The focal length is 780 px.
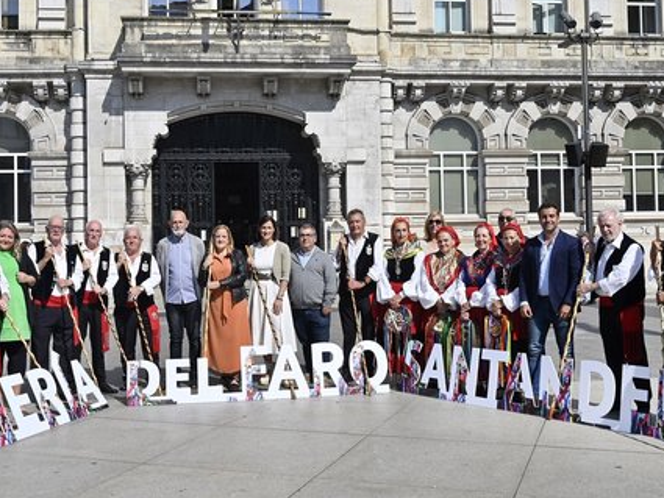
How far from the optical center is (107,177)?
19.5m

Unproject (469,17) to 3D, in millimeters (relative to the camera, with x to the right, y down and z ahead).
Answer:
(3848, -6497, 21937)

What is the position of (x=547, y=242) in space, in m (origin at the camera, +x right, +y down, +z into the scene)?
(2.26, -0.07, 8.31)

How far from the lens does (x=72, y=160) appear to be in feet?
64.5

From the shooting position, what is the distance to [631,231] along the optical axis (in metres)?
22.3

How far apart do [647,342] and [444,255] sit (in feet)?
18.7

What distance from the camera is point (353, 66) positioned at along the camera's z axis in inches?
785

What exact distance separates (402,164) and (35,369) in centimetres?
1469

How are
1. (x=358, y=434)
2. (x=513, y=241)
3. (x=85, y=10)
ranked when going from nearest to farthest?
1. (x=358, y=434)
2. (x=513, y=241)
3. (x=85, y=10)

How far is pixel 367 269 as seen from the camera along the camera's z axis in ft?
31.6

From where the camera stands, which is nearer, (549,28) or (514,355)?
(514,355)

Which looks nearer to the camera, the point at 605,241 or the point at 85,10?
the point at 605,241

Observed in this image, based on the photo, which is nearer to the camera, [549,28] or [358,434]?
[358,434]

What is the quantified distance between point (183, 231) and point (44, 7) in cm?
1319

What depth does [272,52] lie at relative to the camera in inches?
761

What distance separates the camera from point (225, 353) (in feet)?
30.5

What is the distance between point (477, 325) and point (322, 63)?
1195 centimetres

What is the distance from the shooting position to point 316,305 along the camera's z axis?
948cm

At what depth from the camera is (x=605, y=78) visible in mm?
21958

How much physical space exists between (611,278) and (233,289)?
4.25 m

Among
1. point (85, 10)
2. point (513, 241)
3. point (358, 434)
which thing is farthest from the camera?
point (85, 10)

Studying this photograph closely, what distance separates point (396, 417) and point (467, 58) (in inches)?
614

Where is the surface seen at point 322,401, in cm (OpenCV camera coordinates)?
(-11, 170, 865)
